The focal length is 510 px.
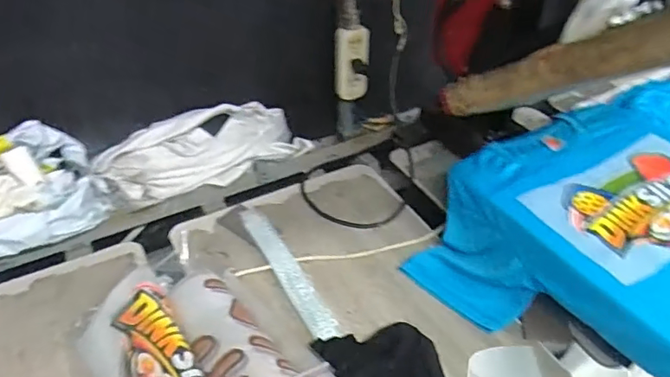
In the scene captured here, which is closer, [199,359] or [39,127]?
[199,359]

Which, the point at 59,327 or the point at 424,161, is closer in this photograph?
the point at 59,327

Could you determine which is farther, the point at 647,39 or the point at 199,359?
the point at 199,359

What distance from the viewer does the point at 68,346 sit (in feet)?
2.31

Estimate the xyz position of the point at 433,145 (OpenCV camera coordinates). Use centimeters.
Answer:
(20.5, -8.9, 106.9)

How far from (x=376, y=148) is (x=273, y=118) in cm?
24.8

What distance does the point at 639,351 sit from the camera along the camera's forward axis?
0.63 meters

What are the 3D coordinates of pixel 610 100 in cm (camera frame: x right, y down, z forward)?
(63.8, -20.3, 118.4)

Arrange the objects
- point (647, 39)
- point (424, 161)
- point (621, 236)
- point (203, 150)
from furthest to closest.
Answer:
1. point (424, 161)
2. point (203, 150)
3. point (621, 236)
4. point (647, 39)

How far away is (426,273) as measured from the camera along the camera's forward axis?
83.0 centimetres

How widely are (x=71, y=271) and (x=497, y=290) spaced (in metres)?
0.68

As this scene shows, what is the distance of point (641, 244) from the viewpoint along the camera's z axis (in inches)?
27.48

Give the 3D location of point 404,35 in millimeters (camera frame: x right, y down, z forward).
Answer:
(140, -309, 1028)

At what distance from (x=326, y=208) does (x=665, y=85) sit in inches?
36.26

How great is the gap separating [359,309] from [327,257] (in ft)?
0.35

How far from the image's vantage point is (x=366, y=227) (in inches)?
35.43

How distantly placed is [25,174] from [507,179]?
786 mm

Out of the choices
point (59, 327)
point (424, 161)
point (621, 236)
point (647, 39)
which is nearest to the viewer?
point (647, 39)

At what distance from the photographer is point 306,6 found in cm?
116.2

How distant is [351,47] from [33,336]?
73.6cm

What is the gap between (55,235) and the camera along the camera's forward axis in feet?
2.73

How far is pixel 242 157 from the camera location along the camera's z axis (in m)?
0.98

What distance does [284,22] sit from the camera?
3.840 feet
